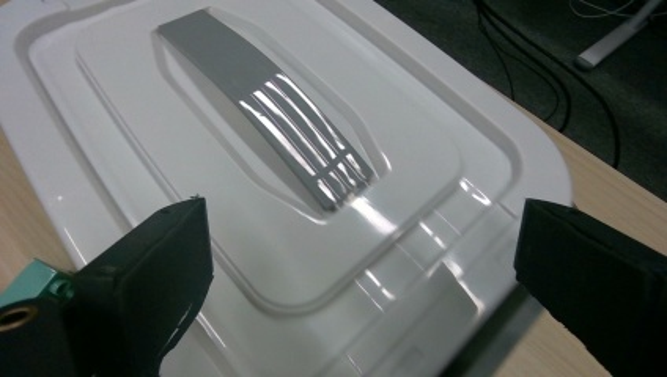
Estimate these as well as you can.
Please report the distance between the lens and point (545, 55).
Roughly 1.34 meters.
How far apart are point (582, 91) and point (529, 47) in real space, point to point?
0.27 meters or so.
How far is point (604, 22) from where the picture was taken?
Its depth is about 1.47 meters.
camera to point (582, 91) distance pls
Around 1.26 meters.
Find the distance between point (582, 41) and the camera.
Looks like 1.40 meters.
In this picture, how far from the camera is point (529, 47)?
About 1.36 meters.
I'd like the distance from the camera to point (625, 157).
1.13 meters, roughly.
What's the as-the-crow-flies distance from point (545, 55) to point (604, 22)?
About 0.41 meters, straight-line.
